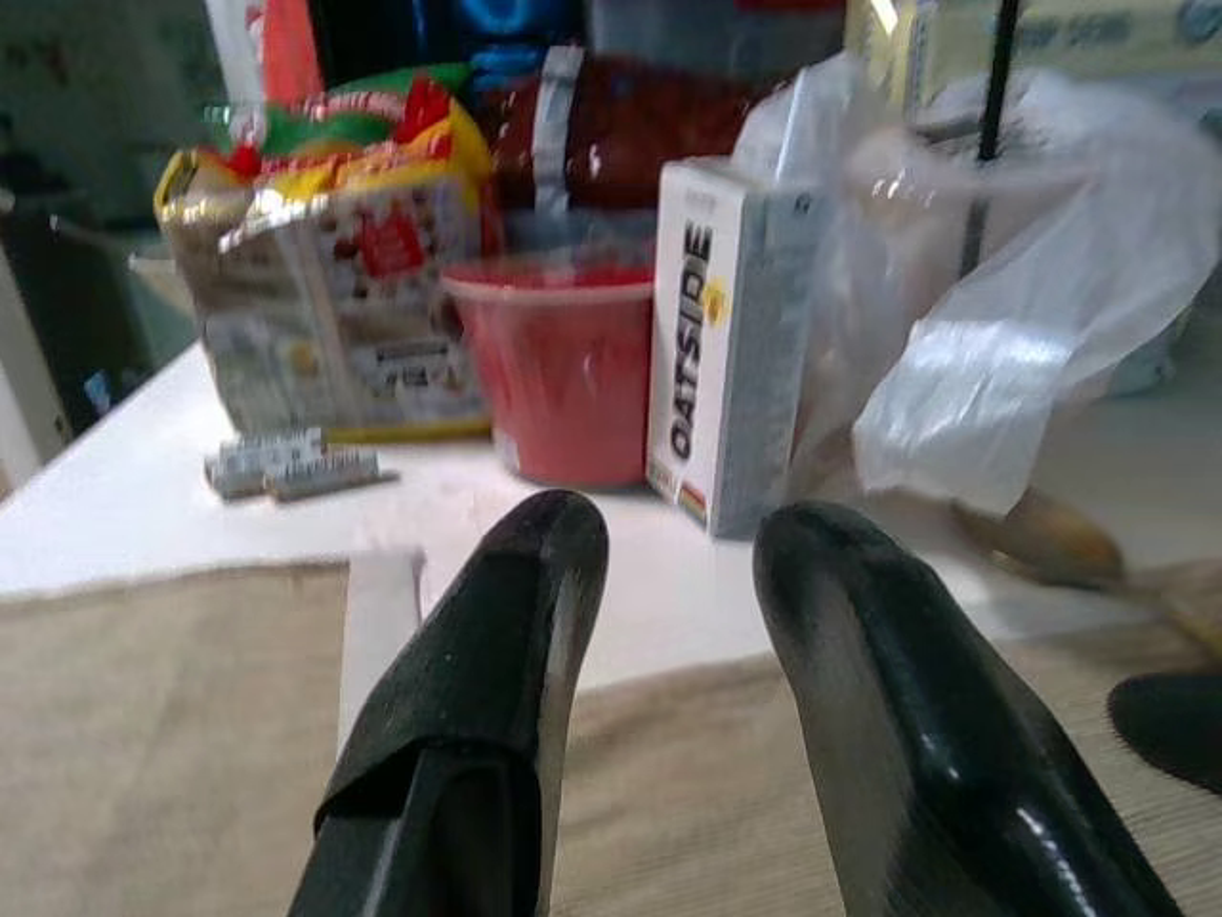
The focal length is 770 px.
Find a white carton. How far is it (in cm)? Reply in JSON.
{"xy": [736, 234], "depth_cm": 22.0}
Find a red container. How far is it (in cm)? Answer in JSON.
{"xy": [558, 323], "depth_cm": 27.6}
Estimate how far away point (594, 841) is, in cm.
15.6
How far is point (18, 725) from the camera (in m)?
0.20
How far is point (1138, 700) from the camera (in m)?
0.18
